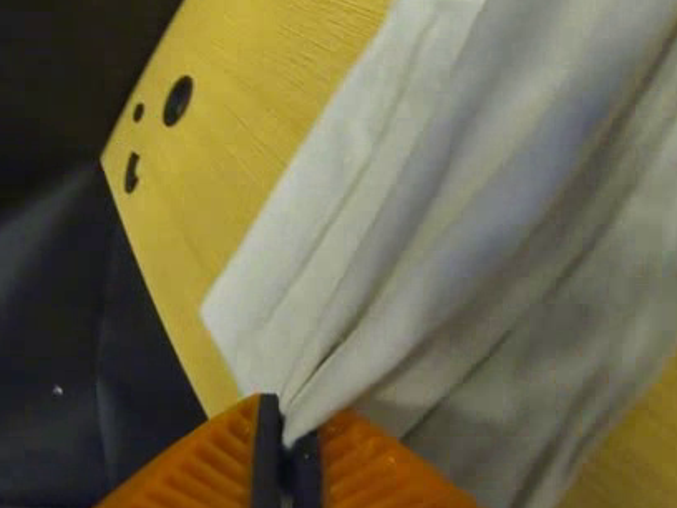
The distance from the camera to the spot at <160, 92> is 52.5 centimeters.
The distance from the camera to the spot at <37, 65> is 44.7 centimeters.
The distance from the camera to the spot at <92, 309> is 59.2 centimeters.
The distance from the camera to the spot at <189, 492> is 8.9 centimeters.
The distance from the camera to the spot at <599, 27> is 12.5 centimeters.
